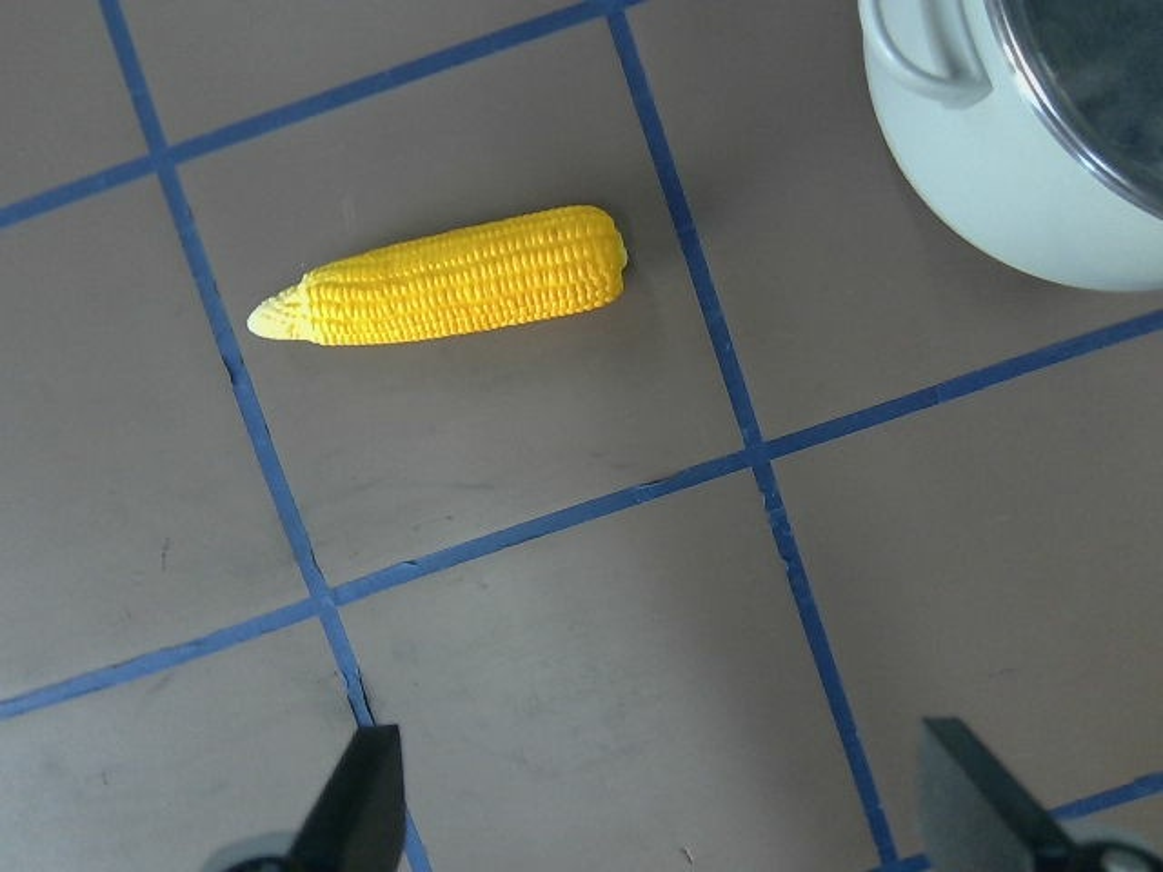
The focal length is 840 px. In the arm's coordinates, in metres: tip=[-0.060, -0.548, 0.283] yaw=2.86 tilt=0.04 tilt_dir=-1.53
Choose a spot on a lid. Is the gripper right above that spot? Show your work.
Lid: at (1083, 55)
Where the gripper would land: (618, 513)
Gap right in the image ≈ 0.161 m
Gap up in the image ≈ 0.180 m
Image right, in the arm's axes = (cos(yaw), sin(yaw)) = (cos(2.86), sin(2.86)) = (-0.961, 0.278)
Image up, in the arm's axes = (-sin(yaw), cos(yaw)) = (-0.278, -0.961)
Move = gap right × image right + gap up × image up = 0.161 × (-0.961, 0.278) + 0.180 × (-0.278, -0.961) = (-0.205, -0.128) m
Target = tip + move = (-0.060, -0.548) + (-0.205, -0.128) = (-0.265, -0.676) m
Distance to move = √((-0.205)² + (-0.128)²) = 0.242 m
Lined up (within 0.02 m)? 0.242 ≥ 0.02, so no
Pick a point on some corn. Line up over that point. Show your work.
Corn: at (542, 264)
Where the gripper would land: (618, 513)
Gap right in the image ≈ -0.033 m
Gap up in the image ≈ 0.123 m
Image right, in the arm's axes = (cos(yaw), sin(yaw)) = (cos(2.86), sin(2.86)) = (-0.961, 0.278)
Image up, in the arm's axes = (-sin(yaw), cos(yaw)) = (-0.278, -0.961)
Move = gap right × image right + gap up × image up = -0.033 × (-0.961, 0.278) + 0.123 × (-0.278, -0.961) = (-0.002, -0.127) m
Target = tip + move = (-0.060, -0.548) + (-0.002, -0.127) = (-0.062, -0.675) m
Distance to move = √((-0.002)² + (-0.127)²) = 0.127 m
Already lined up (within 0.02 m)? 0.127 ≥ 0.02, so no
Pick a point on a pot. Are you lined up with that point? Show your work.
Pot: at (1020, 108)
Where the gripper would land: (618, 513)
Gap right in the image ≈ 0.145 m
Gap up in the image ≈ 0.165 m
Image right, in the arm's axes = (cos(yaw), sin(yaw)) = (cos(2.86), sin(2.86)) = (-0.961, 0.278)
Image up, in the arm's axes = (-sin(yaw), cos(yaw)) = (-0.278, -0.961)
Move = gap right × image right + gap up × image up = 0.145 × (-0.961, 0.278) + 0.165 × (-0.278, -0.961) = (-0.185, -0.118) m
Target = tip + move = (-0.060, -0.548) + (-0.185, -0.118) = (-0.245, -0.666) m
Distance to move = √((-0.185)² + (-0.118)²) = 0.219 m
Lined up (within 0.02 m)? 0.219 ≥ 0.02, so no
